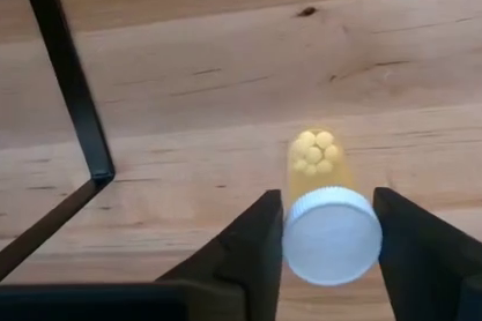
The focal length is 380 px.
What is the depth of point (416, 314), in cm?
7.5
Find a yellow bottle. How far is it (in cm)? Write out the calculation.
Location: (331, 225)
Edges: (291, 207), (371, 207)
Span in pixels = 371 - 291 = 80 px
Actual span: about 2.0 cm
Depth = focal length * actual span / span in pixels = 380 * 2.0 / 80 = 9.5 cm
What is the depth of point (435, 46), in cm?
14.2
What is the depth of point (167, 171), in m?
0.167
